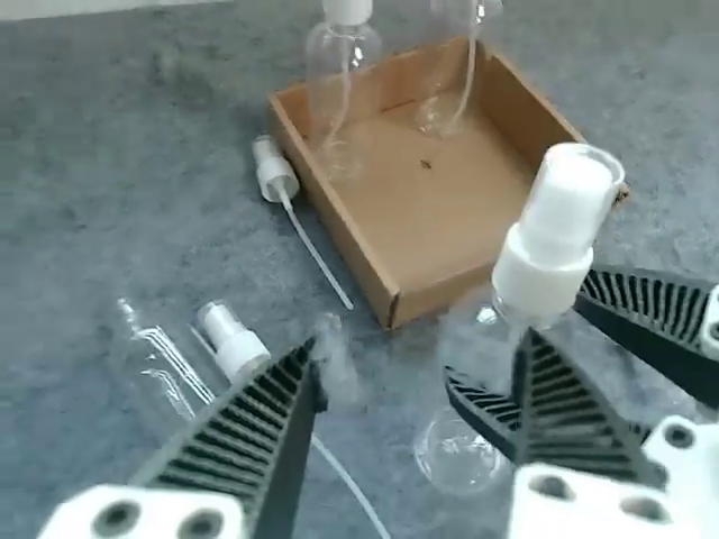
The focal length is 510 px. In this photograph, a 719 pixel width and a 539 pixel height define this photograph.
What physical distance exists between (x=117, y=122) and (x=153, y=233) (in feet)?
0.32

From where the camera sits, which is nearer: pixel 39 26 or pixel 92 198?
pixel 92 198

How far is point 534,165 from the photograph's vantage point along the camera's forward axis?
32.9cm

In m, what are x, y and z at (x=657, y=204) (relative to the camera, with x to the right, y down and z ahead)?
(0.187, -0.040, 0.320)

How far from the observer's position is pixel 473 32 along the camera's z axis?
0.32 m

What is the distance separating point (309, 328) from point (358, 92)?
0.431 feet

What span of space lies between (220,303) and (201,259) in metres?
0.03

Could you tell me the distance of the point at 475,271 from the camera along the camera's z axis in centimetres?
26.0

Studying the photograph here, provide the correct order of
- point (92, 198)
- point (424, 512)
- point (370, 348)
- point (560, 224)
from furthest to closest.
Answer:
1. point (92, 198)
2. point (370, 348)
3. point (424, 512)
4. point (560, 224)

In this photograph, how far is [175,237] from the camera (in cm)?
30.1

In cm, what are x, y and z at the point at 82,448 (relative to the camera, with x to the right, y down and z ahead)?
(-13.2, 8.6, 24.4)

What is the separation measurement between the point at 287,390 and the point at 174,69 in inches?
13.08

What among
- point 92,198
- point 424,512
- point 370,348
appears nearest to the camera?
point 424,512

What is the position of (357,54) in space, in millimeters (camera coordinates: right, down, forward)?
(-1, -107, 253)

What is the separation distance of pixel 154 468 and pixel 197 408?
0.18 meters

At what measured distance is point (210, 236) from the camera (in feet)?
0.99

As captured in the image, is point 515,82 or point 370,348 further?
point 515,82

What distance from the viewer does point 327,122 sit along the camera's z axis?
0.30 meters

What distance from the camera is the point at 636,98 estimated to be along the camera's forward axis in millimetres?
365

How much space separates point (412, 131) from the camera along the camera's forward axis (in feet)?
1.12

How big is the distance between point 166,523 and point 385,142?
29.6 centimetres

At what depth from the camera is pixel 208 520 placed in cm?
7.4

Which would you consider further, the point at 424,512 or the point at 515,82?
the point at 515,82
